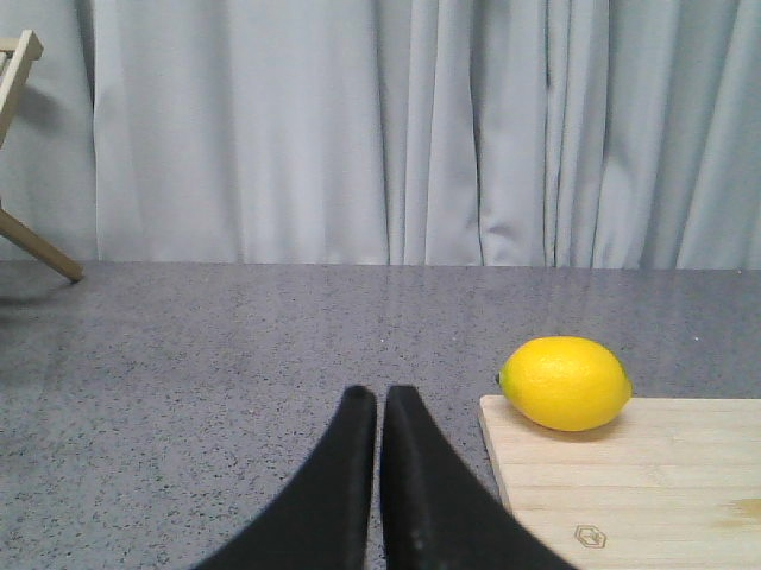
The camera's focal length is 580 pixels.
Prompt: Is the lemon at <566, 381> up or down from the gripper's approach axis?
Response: down

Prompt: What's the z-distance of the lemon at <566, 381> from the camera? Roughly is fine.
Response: about 40 cm

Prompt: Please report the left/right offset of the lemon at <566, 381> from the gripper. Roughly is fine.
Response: right: 13 cm

